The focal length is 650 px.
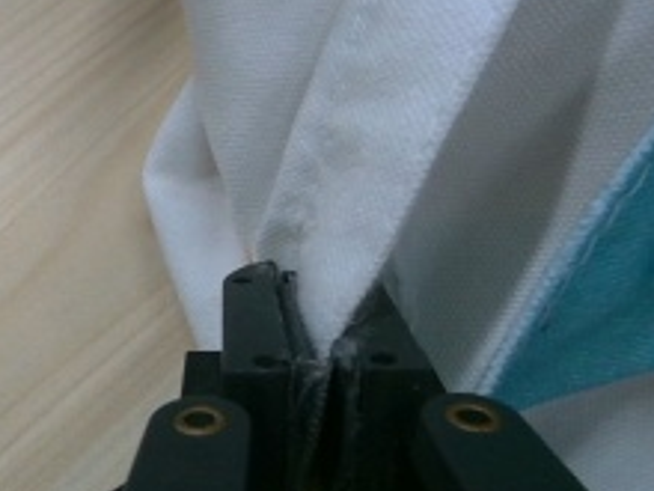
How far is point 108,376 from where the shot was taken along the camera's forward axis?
139mm

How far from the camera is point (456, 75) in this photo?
93 mm

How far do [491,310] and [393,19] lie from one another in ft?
0.188

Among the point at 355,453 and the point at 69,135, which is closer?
the point at 355,453

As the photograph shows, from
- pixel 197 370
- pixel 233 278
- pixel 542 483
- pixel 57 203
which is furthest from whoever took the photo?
pixel 57 203

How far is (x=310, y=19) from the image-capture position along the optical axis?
135 millimetres

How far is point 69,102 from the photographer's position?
18.6 cm

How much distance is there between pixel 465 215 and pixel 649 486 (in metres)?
0.072

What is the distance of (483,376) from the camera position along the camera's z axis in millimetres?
127

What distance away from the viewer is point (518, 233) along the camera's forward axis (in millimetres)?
125

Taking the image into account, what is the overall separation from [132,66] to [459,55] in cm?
12.8

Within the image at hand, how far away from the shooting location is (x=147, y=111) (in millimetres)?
182

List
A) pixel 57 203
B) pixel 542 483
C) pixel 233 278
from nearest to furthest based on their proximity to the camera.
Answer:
pixel 542 483 < pixel 233 278 < pixel 57 203

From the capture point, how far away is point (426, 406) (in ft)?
0.251

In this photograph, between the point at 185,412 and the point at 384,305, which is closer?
the point at 185,412

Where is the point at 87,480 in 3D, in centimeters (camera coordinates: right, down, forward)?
(-4.9, 4.8, 12.6)

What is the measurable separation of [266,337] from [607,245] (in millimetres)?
64

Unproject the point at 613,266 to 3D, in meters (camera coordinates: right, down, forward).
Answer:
(0.051, 0.004, 0.123)

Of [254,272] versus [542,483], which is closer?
[542,483]

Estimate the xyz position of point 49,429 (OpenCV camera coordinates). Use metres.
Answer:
(-0.060, 0.040, 0.132)

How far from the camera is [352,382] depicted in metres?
0.082

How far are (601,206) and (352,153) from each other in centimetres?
4.2

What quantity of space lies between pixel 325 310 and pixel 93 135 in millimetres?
112
